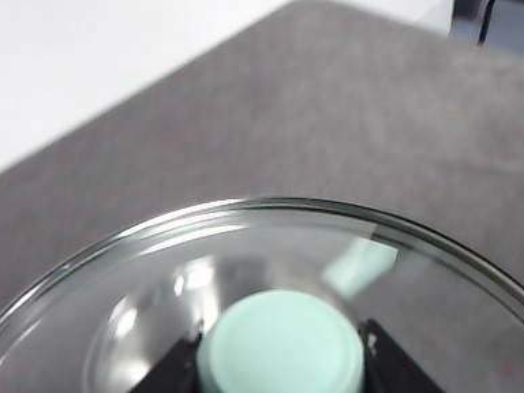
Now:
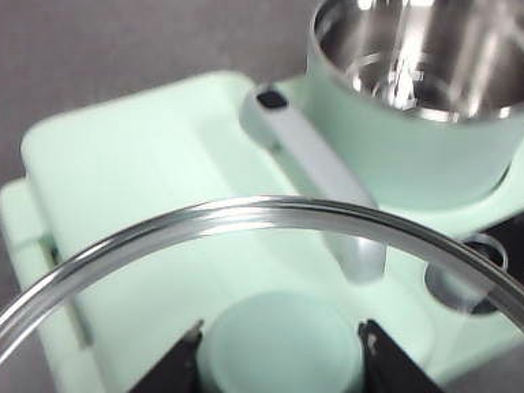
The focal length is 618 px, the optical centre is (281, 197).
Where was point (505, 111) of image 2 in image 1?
out of view
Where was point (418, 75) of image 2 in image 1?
hidden
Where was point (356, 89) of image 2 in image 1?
out of view
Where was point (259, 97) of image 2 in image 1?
out of view
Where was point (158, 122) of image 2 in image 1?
out of view
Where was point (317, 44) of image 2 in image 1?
out of view
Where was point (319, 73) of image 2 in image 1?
out of view
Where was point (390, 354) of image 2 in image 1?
on the gripper
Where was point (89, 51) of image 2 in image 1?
out of view
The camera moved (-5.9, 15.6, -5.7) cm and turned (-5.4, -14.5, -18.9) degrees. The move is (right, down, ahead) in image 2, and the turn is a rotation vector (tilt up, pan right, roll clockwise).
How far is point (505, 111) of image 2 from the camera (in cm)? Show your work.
Same point in image 1: out of view, so can't triangulate
Estimated depth ≈ 35.7 cm
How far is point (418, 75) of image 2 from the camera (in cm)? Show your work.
Same point in image 1: hidden, so can't triangulate
Estimated depth ≈ 45.8 cm
